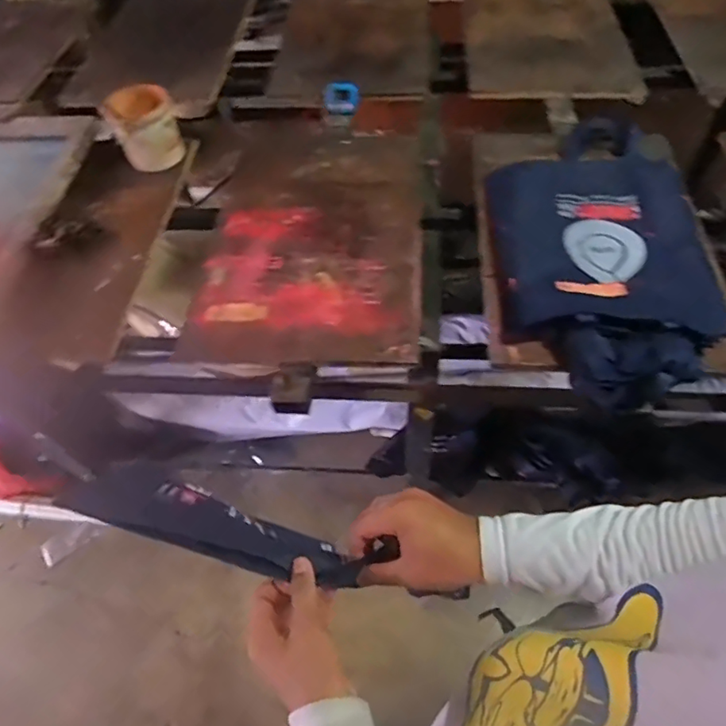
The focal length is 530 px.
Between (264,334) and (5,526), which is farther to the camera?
(5,526)

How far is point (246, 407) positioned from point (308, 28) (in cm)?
121.2

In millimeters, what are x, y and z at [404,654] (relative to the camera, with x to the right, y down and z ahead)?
(96, 674, 1230)

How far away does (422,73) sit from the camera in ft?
5.112

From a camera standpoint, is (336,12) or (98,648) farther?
(336,12)

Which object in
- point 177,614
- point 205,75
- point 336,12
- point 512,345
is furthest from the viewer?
point 205,75

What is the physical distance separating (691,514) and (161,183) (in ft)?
3.587

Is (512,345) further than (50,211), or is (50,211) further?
(50,211)

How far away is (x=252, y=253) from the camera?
991 mm

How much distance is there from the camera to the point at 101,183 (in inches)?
46.07

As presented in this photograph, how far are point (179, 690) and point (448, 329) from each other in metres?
1.261

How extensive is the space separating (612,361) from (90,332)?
2.981 ft

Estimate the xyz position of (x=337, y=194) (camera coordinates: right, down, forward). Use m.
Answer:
(-0.052, -0.340, 1.074)

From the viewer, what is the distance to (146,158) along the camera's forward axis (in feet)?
3.715

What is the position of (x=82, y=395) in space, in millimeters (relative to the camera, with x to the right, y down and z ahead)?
(-823, 97, 1562)

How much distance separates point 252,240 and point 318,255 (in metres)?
0.128

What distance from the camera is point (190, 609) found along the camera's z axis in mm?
1514

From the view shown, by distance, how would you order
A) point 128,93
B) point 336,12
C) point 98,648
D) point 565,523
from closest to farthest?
point 565,523, point 128,93, point 98,648, point 336,12

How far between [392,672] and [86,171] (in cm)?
134.1

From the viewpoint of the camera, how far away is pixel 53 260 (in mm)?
977

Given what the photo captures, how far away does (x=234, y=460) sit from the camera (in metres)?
1.720

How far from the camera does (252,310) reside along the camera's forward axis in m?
0.910

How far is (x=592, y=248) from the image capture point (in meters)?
0.930
